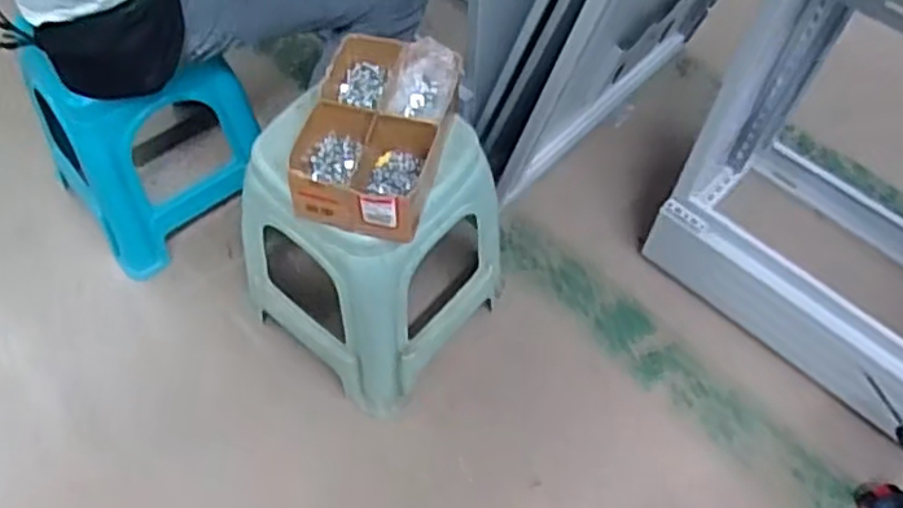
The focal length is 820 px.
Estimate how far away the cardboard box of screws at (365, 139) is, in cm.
118.0
